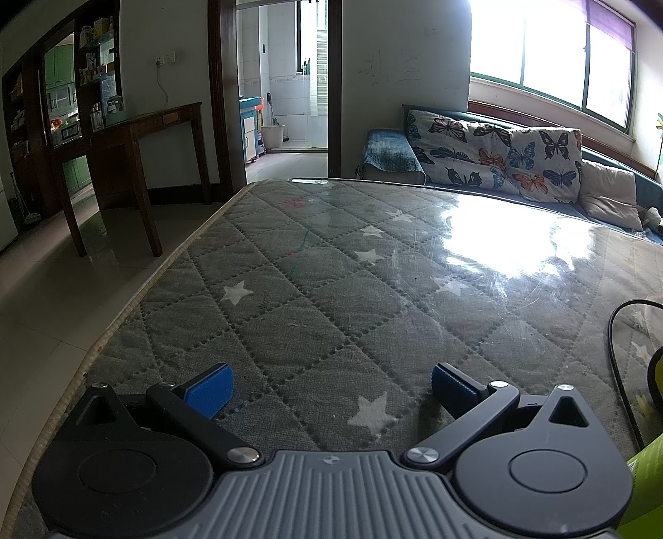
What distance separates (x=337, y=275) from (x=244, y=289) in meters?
0.07

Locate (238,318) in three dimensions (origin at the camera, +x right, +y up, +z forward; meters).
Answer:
(-0.055, -0.028, 0.155)

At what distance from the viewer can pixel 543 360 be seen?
0.392 feet

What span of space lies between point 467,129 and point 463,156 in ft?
0.43

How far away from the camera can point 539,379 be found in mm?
111

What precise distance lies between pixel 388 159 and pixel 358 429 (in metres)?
0.77

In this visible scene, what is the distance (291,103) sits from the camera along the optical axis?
2.53 meters

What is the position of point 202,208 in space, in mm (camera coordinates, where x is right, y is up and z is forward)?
(-683, 349, 1304)

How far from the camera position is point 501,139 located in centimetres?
89.6

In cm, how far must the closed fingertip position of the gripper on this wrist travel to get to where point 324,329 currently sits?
1.9

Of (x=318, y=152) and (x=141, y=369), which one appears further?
(x=318, y=152)

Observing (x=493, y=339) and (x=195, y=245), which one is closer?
(x=493, y=339)

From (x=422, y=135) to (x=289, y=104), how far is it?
2199 mm

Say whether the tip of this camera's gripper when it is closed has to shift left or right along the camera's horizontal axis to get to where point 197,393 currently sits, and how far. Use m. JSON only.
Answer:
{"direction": "left", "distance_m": 0.047}

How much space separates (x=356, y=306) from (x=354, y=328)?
18mm

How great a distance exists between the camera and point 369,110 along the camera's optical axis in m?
1.08

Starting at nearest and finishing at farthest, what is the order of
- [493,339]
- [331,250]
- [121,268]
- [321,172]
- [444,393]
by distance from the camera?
[444,393] < [493,339] < [331,250] < [121,268] < [321,172]

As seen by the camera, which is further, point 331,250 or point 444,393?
point 331,250

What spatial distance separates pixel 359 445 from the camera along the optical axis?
9.8cm

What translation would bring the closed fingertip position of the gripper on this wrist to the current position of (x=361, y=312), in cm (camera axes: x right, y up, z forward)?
(2.0, 1.1, 2.8)

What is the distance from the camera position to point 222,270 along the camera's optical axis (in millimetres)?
193

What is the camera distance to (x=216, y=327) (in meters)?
0.15

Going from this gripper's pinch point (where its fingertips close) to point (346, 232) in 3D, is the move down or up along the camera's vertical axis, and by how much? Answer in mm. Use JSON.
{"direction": "up", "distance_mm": 70}

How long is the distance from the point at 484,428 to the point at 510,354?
0.337 feet

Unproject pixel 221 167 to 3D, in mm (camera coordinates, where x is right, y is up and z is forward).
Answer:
(-563, 550, 1242)

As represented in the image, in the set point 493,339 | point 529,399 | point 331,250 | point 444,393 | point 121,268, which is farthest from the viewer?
point 121,268

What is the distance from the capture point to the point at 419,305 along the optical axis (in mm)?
162
